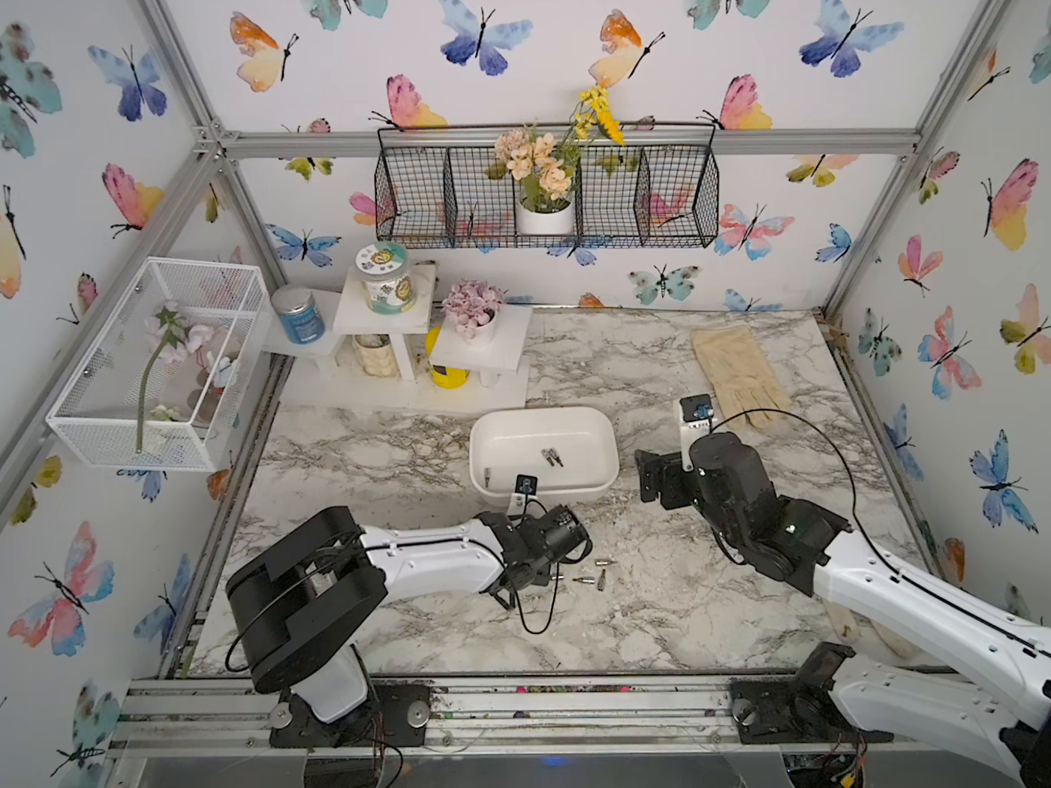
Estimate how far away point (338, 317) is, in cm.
92.0
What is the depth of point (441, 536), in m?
0.562
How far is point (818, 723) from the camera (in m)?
0.652
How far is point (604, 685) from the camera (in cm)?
78.0
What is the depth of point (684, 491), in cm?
71.1
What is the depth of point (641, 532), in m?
0.923
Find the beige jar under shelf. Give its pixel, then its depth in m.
(374, 353), 1.059 m
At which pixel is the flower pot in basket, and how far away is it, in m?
(540, 169), 0.825 m
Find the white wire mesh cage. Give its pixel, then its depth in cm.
(177, 368), 76.6 cm
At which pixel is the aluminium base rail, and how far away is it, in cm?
(185, 718), 76.4 cm
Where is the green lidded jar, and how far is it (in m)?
(388, 287), 0.865 m
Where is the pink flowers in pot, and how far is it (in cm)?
(471, 308), 88.3 cm
